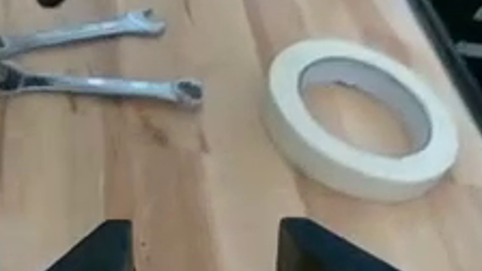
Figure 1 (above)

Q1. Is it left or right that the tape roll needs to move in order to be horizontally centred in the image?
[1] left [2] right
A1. 1

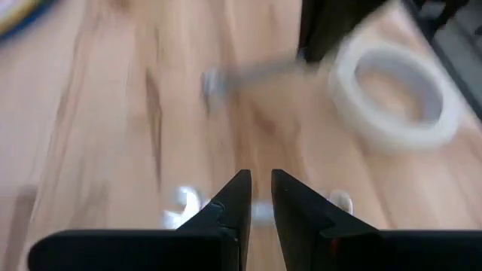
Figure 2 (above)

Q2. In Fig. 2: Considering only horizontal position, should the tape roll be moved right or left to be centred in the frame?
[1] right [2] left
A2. 2

